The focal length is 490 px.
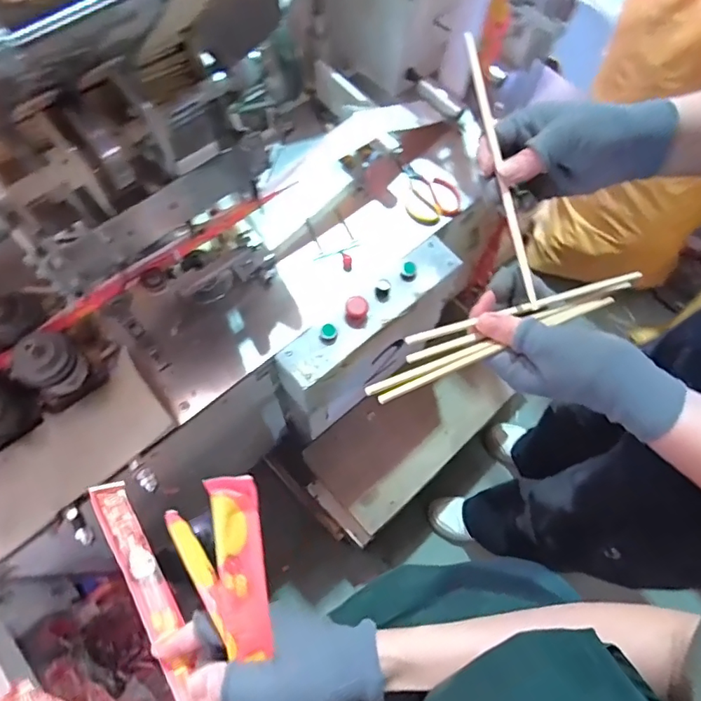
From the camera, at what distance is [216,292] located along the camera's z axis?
2.760ft

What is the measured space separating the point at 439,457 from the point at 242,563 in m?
0.872

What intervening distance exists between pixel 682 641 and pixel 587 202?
4.417ft

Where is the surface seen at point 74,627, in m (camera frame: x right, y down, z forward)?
(-0.461, 0.462, 0.825)

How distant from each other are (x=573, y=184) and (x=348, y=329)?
44.5cm

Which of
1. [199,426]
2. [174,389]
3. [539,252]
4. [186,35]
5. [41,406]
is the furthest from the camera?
[539,252]

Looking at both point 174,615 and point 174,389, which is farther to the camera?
point 174,389

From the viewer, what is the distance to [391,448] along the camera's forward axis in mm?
1134

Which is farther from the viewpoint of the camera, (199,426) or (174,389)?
(199,426)

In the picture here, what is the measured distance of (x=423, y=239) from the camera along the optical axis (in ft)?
2.895

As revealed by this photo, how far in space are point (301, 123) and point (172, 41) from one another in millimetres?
484

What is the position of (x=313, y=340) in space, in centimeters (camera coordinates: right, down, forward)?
(-5.9, -1.6, 79.3)

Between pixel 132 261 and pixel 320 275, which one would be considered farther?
pixel 320 275

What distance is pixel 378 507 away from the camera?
107.7 centimetres

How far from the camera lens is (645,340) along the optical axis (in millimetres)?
1603

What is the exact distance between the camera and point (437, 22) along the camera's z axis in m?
0.923

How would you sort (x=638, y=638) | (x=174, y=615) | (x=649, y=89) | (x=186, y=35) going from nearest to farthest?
(x=638, y=638), (x=174, y=615), (x=186, y=35), (x=649, y=89)

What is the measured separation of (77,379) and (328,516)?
26.25 inches

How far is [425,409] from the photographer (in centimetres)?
117.4

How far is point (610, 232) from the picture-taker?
4.512 ft

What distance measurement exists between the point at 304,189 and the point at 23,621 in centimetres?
84.8

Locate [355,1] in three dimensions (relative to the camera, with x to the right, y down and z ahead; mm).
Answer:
(8, -644, 912)

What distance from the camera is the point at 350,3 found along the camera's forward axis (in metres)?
0.919
